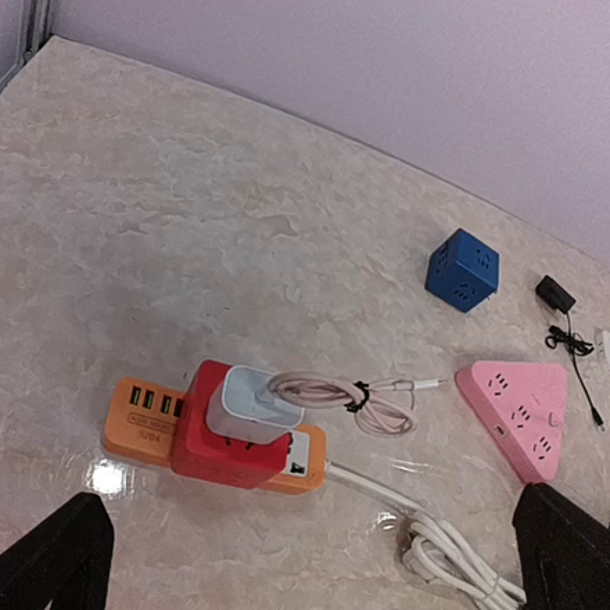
| the white plug seen at (251, 406) left/right from fingers (inches; use signs: + is left) | 1.1 |
| the red socket block seen at (223, 448) left-right offset from the fingertips (inches; count left as positive) | 1.8 |
| left or right from the gripper to the orange power strip seen at (139, 423) | left |
| the orange power strip seen at (139, 423) ahead of fingertips along the gripper's pointing direction (inches) | 6.5 |
